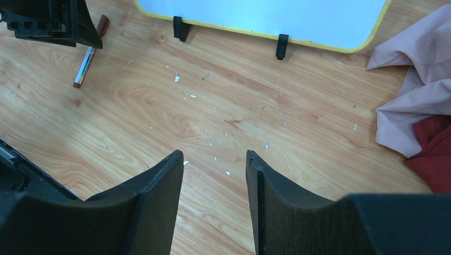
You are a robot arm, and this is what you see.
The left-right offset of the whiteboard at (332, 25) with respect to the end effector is 14cm right.
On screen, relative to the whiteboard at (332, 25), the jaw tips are lower.
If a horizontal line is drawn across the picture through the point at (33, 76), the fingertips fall below it.
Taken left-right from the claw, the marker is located 21cm left.
